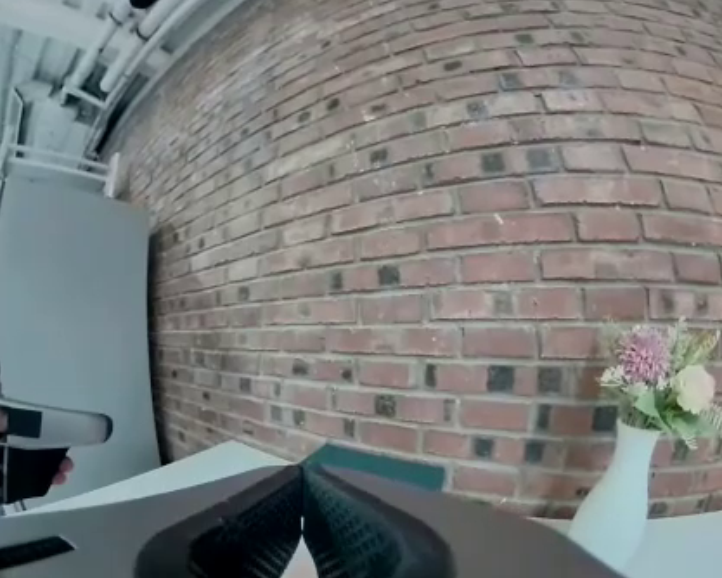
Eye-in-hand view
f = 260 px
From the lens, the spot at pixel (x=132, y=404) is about 0.608 m away.
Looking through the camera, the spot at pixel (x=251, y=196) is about 0.649 m away.
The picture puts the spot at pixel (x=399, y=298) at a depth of 0.480 m.
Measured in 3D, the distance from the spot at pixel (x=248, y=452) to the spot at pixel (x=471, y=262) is 0.655 m.
